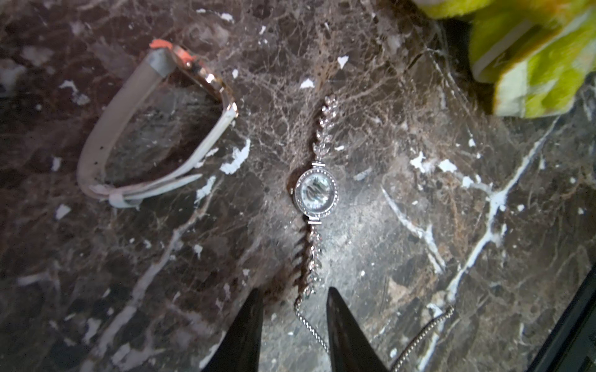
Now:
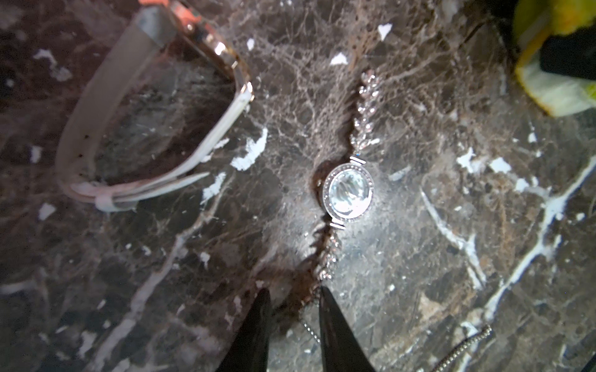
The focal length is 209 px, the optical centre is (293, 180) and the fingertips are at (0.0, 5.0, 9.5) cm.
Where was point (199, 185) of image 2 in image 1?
[193, 187]
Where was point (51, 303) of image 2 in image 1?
[62, 292]
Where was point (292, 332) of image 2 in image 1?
[276, 316]
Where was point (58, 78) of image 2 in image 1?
[78, 102]
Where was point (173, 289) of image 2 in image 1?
[170, 277]
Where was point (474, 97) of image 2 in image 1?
[420, 111]
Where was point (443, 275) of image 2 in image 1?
[407, 261]
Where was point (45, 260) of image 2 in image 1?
[59, 254]
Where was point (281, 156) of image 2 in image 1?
[262, 161]
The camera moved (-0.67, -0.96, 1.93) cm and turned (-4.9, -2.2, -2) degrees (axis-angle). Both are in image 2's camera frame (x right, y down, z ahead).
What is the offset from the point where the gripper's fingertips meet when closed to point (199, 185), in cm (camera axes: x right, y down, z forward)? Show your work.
In image 1: (193, 187)
Lens distortion: small
With the camera's turn undone = (193, 187) rotated by (4.9, 2.2, 2) degrees = (203, 166)
Shift in y = 166 - 185 = -19 px
Pixels from centre = 166 - 180 = -14 px
Depth = (focal length * move down - pixels from centre * move ahead) / shift = (209 * (-0.96) - (-14) * 1.93) / (-19) = (-200.64 - (-27.02)) / (-19) = -173.62 / (-19) = 9.1 cm
Right of the camera = (x - centre x) * depth / focal length = (199 - 293) * 9.1 / 209 = -4.1 cm
Down from the camera = (y - centre y) * depth / focal length = (185 - 180) * 9.1 / 209 = 0.2 cm
Offset = (right, down, depth) - fingertips = (-4.1, 0.2, 9.1) - (0.0, 5.0, 9.5) = (-4.1, -4.8, -0.4) cm
Would closing now pinch that exact spot? no
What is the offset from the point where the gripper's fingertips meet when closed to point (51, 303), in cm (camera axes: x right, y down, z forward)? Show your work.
In image 1: (62, 292)
Lens distortion: small
With the camera's turn undone = (62, 292) rotated by (4.9, 2.2, 2) degrees = (84, 259)
Shift in y = 259 - 303 = -44 px
Pixels from centre = 259 - 180 = 79 px
Depth = (focal length * move down - pixels from centre * move ahead) / shift = (209 * (-0.96) - 79 * 1.93) / (-44) = (-200.64 - 152.47) / (-44) = -353.11 / (-44) = 8.0 cm
Right of the camera: about -9.3 cm
Down from the camera: about 4.5 cm
Offset = (right, down, depth) - fingertips = (-9.3, 4.5, 8.0) - (0.0, 5.0, 9.5) = (-9.3, -0.5, -1.5) cm
Would closing now pinch that exact spot? no
